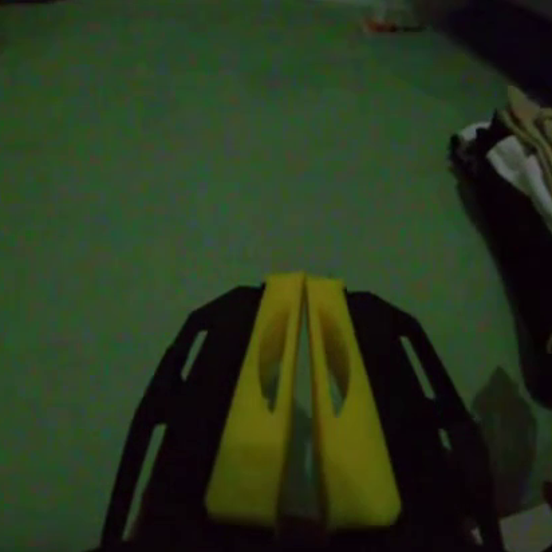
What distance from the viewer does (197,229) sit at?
50.1 cm

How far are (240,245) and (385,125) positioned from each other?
0.464 metres

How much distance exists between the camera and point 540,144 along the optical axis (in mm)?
441

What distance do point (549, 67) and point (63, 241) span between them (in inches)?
67.61

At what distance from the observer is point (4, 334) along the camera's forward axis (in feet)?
1.270

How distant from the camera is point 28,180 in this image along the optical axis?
1.769ft

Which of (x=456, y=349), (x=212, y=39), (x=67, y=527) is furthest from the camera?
(x=212, y=39)

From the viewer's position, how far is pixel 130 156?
1.931 ft

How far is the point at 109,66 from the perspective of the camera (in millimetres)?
814

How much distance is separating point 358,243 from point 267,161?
214 mm

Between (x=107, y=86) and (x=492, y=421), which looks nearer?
(x=492, y=421)

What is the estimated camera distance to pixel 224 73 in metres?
0.819

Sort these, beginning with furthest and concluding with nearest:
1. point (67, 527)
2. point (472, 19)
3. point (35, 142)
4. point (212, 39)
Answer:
point (472, 19) → point (212, 39) → point (35, 142) → point (67, 527)

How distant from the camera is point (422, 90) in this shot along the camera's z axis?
91.0 cm

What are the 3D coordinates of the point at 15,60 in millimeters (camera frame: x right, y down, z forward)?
(-760, -623, 853)

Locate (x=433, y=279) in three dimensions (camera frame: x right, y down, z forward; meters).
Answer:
(0.215, 0.003, 0.488)

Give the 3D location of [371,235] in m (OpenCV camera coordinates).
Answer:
(0.136, -0.059, 0.526)

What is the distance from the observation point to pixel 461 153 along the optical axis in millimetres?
619

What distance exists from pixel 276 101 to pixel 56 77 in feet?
1.808

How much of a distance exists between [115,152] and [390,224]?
0.463m

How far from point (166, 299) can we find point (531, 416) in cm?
46.6

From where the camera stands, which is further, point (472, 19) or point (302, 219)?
point (472, 19)

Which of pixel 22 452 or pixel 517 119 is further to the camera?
pixel 517 119
